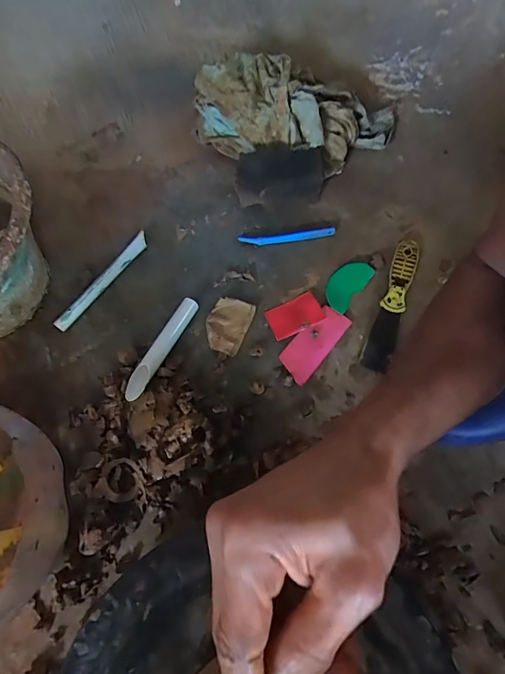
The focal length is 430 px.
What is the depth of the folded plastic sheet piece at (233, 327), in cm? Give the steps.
Edges: (238, 299), (214, 351)
Physical size across the view ≈ 7.5 cm
Size in the image = √((238 - 214)² + (351 - 299)²) = 57 px
Distance = focal length × physical size / size in the image = 430 × 7.5 / 57 = 56.6 cm
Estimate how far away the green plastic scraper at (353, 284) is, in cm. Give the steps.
Edges: (367, 262), (332, 308)
Physical size across the view ≈ 7.9 cm
Size in the image = √((367 - 332)² + (308 - 262)²) = 58 px
Distance = focal length × physical size / size in the image = 430 × 7.9 / 58 = 58.6 cm
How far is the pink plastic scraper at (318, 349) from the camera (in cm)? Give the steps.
Edges: (345, 315), (293, 380)
Physical size across the view ≈ 10.7 cm
Size in the image = √((345 - 293)² + (380 - 315)²) = 83 px
Distance = focal length × physical size / size in the image = 430 × 10.7 / 83 = 55.4 cm
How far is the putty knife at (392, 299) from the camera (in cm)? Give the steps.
Edges: (415, 241), (372, 371)
Physical size across the view ≈ 18.1 cm
Size in the image = √((415 - 372)² + (371 - 241)²) = 137 px
Distance = focal length × physical size / size in the image = 430 × 18.1 / 137 = 56.8 cm
